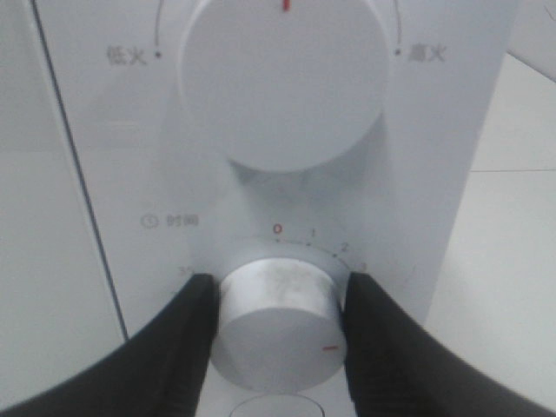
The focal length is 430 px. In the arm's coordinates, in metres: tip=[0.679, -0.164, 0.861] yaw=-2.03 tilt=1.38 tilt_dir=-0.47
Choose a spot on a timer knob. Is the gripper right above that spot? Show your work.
Timer knob: at (279, 313)
Going straight down, the gripper lands at: (279, 305)
Error right in the picture: about -0.001 m
Error up in the picture: about -0.013 m
Picture right, in the arm's axes = (cos(yaw), sin(yaw)) = (cos(-2.03), sin(-2.03)) = (-0.443, -0.896)
Picture up, in the arm's axes = (-sin(yaw), cos(yaw)) = (0.896, -0.443)
Move = error right * picture right + error up * picture up = -0.001 * (-0.443, -0.896) + (-0.013) * (0.896, -0.443) = (-0.011, 0.007) m
Goal = tip + move = (0.679, -0.164) + (-0.011, 0.007) = (0.668, -0.157) m
Length of the move = sqrt((-0.011)^2 + 0.007^2) = 0.013 m
Lined up (within 0.02 m)? 0.013 < 0.02, so yes
